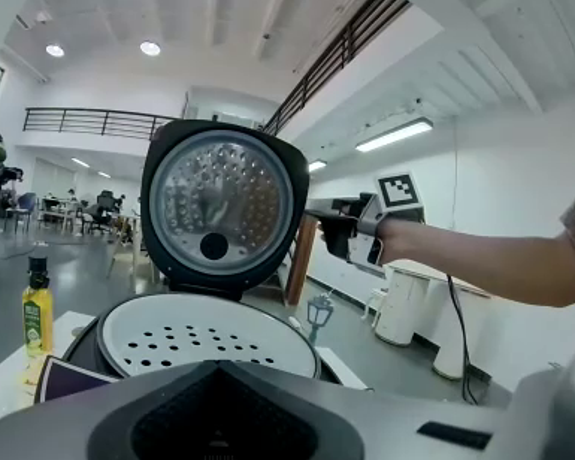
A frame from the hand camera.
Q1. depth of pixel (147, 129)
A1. Approximately 527.8 cm.

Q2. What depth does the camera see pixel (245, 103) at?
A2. It's roughly 663.0 cm from the lens.

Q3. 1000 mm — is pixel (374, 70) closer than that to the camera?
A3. Nope.

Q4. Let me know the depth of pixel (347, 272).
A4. 394.4 cm or so.

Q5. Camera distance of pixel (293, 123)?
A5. Looks like 384.1 cm.

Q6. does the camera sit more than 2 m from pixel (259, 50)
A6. Yep.

